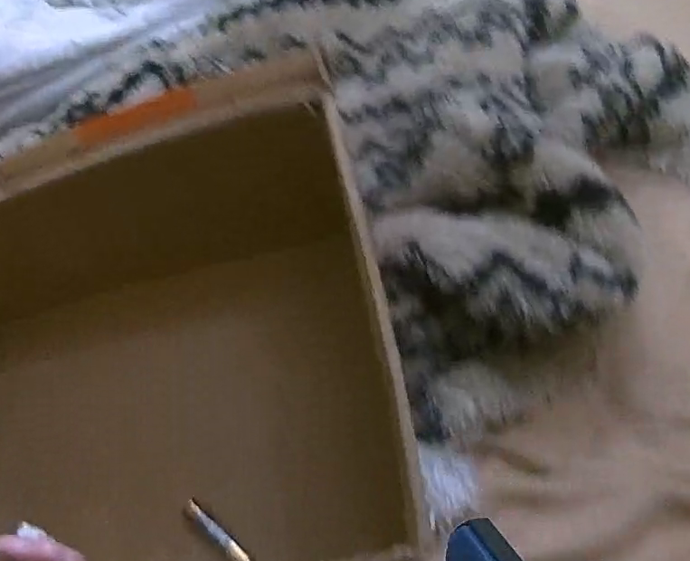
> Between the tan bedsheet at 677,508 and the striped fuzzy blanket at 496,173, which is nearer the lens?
The tan bedsheet.
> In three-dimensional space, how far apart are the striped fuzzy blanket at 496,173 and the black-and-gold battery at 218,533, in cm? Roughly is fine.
23 centimetres.
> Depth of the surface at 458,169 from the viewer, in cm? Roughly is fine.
30 centimetres.
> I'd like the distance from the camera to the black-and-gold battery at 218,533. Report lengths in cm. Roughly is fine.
24 centimetres.
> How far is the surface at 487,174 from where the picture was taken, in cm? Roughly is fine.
29 centimetres.
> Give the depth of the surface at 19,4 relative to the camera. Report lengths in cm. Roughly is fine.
71 centimetres.
